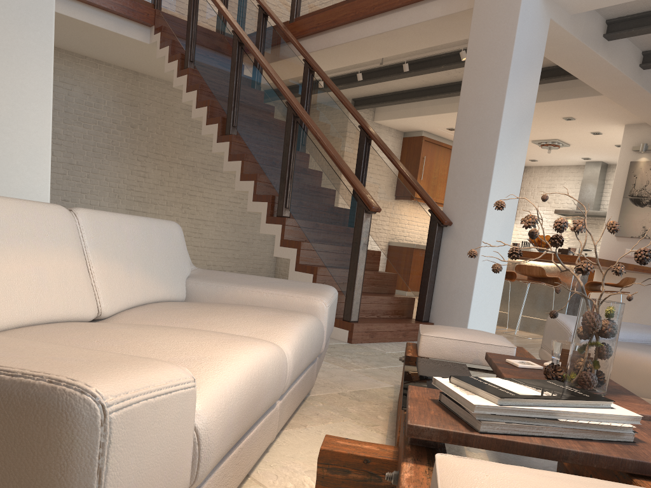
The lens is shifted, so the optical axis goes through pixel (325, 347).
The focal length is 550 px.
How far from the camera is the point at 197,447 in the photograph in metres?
1.09

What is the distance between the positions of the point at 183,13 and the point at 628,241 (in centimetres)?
633

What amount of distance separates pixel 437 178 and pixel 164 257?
8323 mm

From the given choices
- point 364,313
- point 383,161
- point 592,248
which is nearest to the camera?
point 364,313

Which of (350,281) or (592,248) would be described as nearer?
(350,281)

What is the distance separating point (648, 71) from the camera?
5871 millimetres

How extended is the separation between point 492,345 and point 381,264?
7842 millimetres

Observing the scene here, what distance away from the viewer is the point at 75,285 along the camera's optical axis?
1.78 metres

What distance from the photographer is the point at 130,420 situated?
0.77 meters

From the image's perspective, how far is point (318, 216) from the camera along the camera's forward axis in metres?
4.61

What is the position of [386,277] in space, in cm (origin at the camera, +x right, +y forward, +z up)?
(56, 512, 65)

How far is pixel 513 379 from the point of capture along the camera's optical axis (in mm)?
1352

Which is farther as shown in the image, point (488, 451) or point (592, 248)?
point (592, 248)

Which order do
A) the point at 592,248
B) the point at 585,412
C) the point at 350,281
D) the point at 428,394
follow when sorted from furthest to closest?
the point at 592,248 > the point at 350,281 > the point at 428,394 > the point at 585,412

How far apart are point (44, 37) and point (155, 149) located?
21.8 feet

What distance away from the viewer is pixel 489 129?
4.45 m

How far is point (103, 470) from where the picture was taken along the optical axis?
2.39 feet

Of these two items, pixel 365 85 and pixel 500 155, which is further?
pixel 365 85

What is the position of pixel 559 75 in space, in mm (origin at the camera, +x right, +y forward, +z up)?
(2686, 6371, 3121)

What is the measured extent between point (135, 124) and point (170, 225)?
6567 millimetres

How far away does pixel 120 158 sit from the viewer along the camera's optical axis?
321 inches

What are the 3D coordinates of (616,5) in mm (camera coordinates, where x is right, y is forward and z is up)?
(2515, 4782, 2951)

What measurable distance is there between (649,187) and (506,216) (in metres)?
3.97
